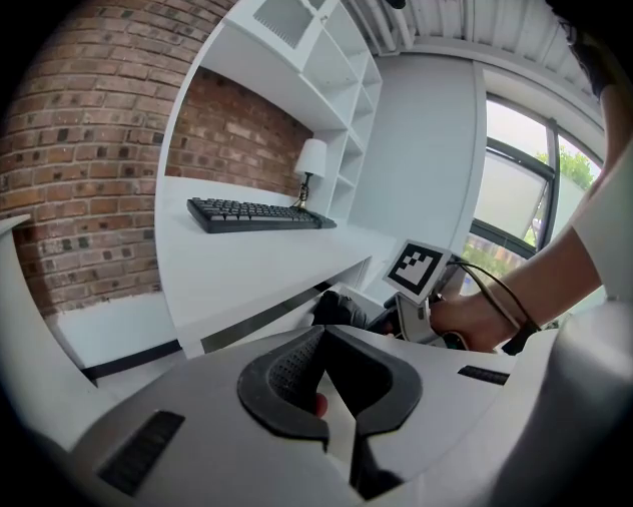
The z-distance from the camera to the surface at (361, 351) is 7 cm.
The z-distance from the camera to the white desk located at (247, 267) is 15 cm.
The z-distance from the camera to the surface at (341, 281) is 44 cm.
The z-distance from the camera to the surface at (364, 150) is 89 cm.
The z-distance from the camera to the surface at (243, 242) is 20 cm.
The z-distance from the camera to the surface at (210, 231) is 19 cm.
